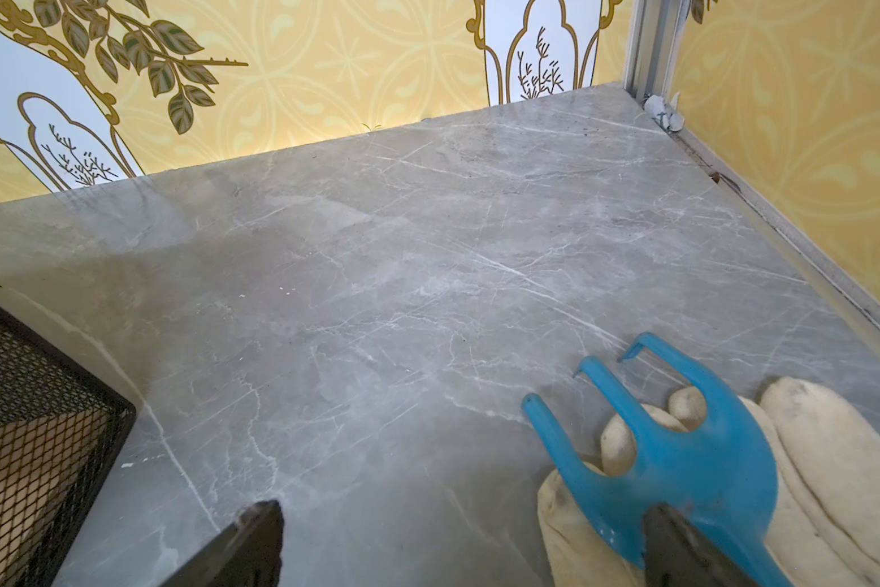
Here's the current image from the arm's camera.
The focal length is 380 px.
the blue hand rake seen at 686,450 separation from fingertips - 9.6 cm.
